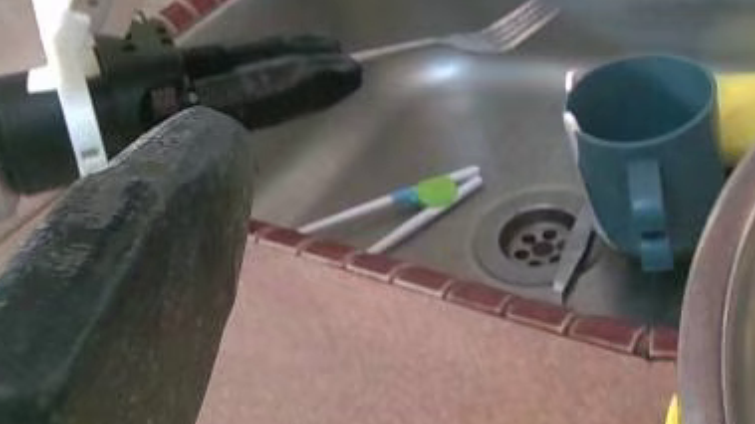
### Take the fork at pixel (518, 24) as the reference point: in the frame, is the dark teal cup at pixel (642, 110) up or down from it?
Down

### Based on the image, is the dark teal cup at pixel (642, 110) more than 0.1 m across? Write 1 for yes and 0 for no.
0

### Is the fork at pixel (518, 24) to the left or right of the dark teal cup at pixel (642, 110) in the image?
Left

